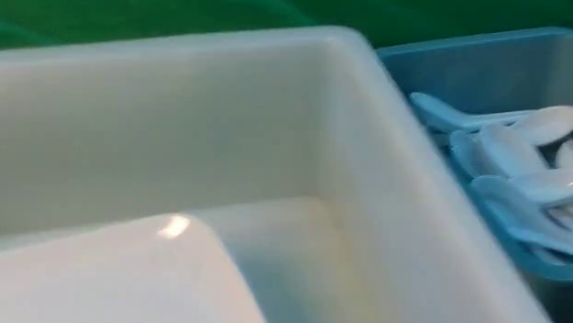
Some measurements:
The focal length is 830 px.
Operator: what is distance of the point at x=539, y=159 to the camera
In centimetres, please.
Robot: 69.3 centimetres
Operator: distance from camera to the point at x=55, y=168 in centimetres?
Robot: 62.0 centimetres
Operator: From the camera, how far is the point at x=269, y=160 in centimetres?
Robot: 65.5 centimetres
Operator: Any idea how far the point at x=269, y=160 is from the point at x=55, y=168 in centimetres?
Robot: 15.9 centimetres
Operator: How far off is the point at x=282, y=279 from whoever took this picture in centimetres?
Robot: 61.0 centimetres
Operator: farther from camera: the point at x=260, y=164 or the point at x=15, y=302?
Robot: The point at x=260, y=164
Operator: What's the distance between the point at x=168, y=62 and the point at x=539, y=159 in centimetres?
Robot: 32.2 centimetres
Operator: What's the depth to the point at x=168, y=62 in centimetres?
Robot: 59.4 centimetres
